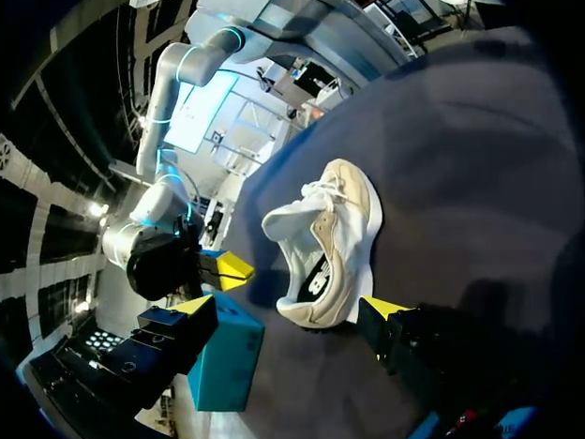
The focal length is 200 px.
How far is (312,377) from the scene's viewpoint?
260 mm

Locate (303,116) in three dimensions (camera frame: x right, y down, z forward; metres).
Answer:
(0.144, -1.325, 2.316)

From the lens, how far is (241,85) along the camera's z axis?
9.804 ft

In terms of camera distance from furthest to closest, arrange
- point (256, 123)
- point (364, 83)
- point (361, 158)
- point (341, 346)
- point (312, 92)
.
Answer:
point (256, 123)
point (312, 92)
point (364, 83)
point (361, 158)
point (341, 346)

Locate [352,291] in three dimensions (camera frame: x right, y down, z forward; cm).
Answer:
(7.8, 9.2, 23.5)

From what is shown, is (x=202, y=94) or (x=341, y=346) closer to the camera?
(x=341, y=346)

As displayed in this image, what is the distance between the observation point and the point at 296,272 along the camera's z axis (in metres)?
0.281

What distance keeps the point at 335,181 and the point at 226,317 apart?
39.8 cm

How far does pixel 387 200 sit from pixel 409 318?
251 mm

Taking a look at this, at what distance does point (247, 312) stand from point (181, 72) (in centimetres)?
72.5

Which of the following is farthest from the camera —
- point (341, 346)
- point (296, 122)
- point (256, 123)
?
point (256, 123)

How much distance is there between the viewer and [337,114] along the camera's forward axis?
1.664 feet

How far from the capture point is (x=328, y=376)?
0.238 metres

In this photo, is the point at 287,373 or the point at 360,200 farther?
the point at 287,373

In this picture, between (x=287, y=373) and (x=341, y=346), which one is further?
(x=287, y=373)

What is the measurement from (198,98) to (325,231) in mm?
2204

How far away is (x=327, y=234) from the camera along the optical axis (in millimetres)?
235

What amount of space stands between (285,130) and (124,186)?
595.4cm

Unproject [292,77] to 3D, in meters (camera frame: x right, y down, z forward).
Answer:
(0.005, -2.028, 2.303)

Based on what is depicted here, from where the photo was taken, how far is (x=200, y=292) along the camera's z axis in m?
0.252

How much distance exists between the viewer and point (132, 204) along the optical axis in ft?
16.913

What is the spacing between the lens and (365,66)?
1.872 ft

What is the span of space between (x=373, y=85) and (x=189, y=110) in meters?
1.968
